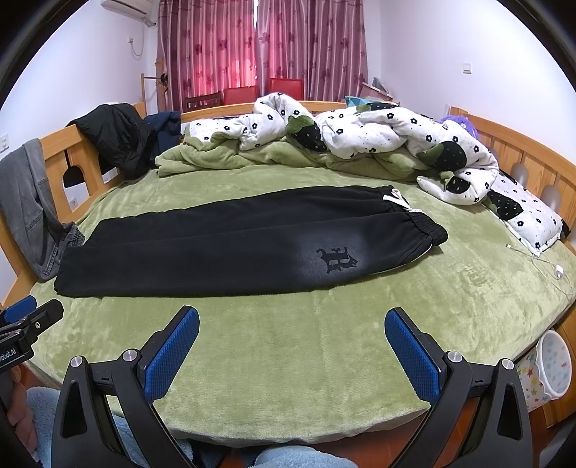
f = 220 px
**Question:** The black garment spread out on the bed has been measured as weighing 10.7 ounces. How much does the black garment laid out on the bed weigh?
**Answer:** The black garment weighs 10.7 ounces.

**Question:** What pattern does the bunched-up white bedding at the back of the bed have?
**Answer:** It has black patches and spots on white.

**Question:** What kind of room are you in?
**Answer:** I'm in a bedroom, facing a large bed with a wooden frame.

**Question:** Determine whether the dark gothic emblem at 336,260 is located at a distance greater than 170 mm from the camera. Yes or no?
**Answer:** yes

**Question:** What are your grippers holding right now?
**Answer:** They aren't holding anything; the jaws are open and empty.

